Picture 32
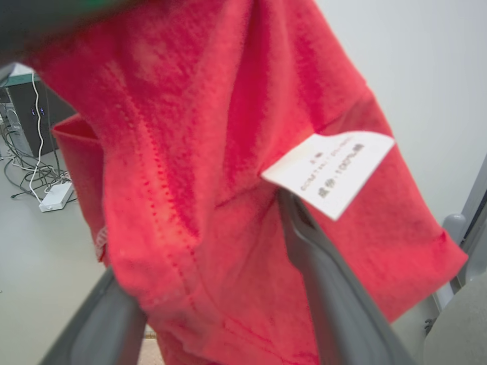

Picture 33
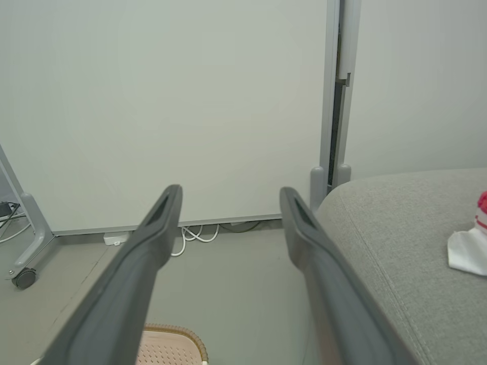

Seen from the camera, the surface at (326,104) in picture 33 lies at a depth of 68.8 centimeters.
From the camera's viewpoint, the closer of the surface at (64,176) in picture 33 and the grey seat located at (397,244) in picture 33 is the grey seat located at (397,244) in picture 33.
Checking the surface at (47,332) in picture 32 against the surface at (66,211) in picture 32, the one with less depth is the surface at (47,332) in picture 32.
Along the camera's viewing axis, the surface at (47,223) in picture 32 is 95.9 centimeters out.
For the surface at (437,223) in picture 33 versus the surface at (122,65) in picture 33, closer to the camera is the surface at (437,223) in picture 33.
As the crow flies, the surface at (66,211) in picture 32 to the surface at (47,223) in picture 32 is 9.2 centimeters.
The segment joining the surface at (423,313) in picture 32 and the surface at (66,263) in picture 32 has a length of 104.4 centimeters.
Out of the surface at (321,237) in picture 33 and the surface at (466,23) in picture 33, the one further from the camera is the surface at (466,23) in picture 33.
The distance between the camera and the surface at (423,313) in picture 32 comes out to 62.9 centimeters.
